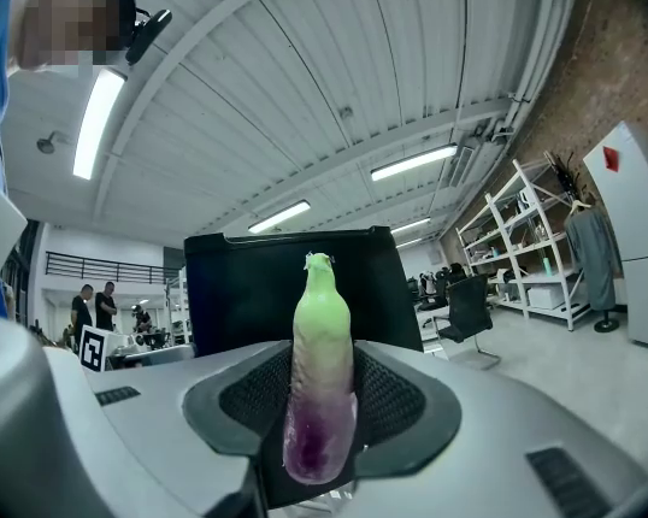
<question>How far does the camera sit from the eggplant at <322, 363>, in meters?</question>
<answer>0.083m</answer>
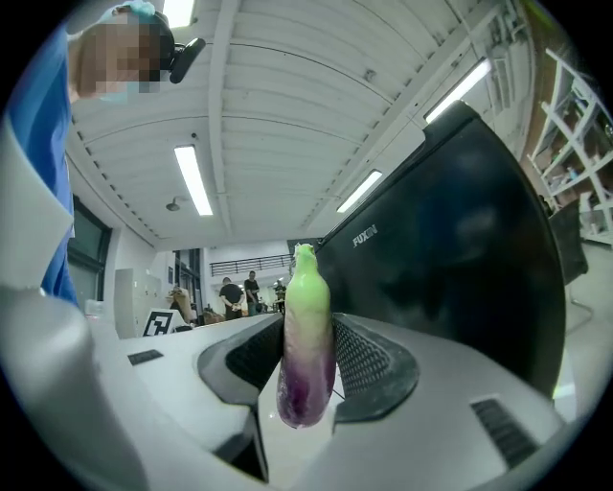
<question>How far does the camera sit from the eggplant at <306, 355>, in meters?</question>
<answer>0.086m</answer>
